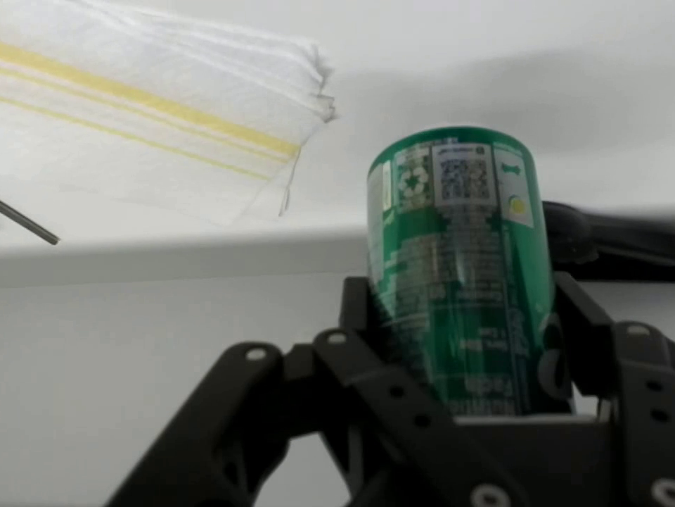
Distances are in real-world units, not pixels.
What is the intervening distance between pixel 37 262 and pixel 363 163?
322 mm

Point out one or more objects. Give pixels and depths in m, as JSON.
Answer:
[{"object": "can", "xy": [463, 212], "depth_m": 0.141}, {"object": "yellow-striped white cloth", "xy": [132, 120], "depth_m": 0.253}]

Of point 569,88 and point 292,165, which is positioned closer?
point 569,88

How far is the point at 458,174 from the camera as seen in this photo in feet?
0.48

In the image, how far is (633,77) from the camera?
213 mm

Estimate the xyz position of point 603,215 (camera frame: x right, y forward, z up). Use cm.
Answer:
(17.7, 33.3, 2.5)

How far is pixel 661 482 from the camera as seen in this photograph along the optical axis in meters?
0.07

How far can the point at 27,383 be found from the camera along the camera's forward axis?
18.75 inches

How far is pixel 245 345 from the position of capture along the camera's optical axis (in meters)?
0.12

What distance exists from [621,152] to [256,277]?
0.31 meters

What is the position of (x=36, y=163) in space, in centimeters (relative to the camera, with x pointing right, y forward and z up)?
(-16.7, 29.4, 5.0)

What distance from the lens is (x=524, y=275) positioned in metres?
0.14

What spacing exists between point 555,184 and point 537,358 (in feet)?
0.65

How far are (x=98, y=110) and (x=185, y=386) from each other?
271 millimetres

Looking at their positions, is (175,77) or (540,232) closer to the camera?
(540,232)

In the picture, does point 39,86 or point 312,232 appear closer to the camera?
point 39,86

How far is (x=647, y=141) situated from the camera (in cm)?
25.4

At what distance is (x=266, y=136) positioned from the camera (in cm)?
26.1
